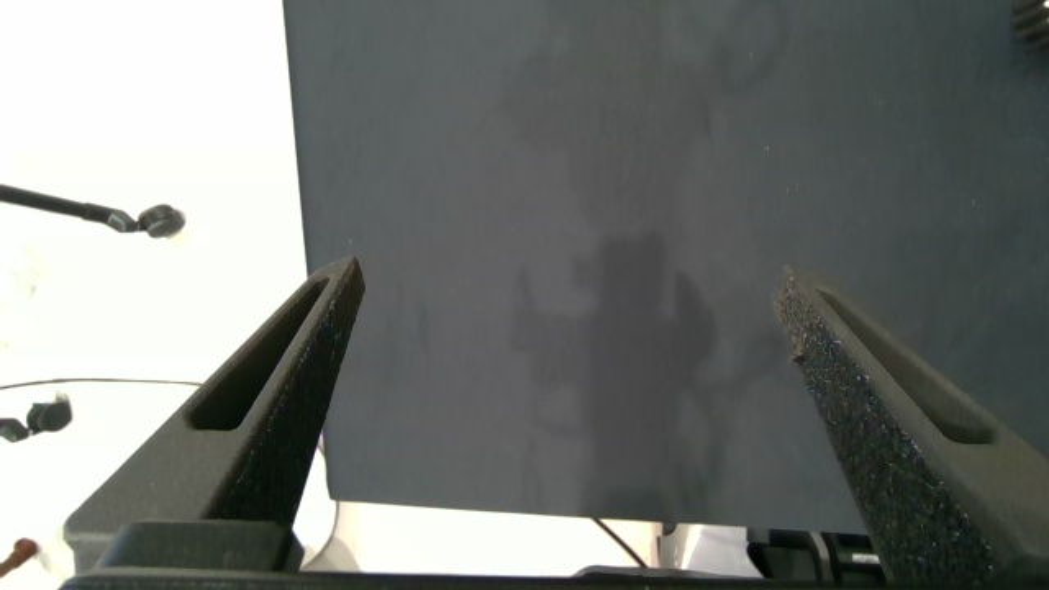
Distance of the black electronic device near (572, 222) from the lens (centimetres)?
35.8
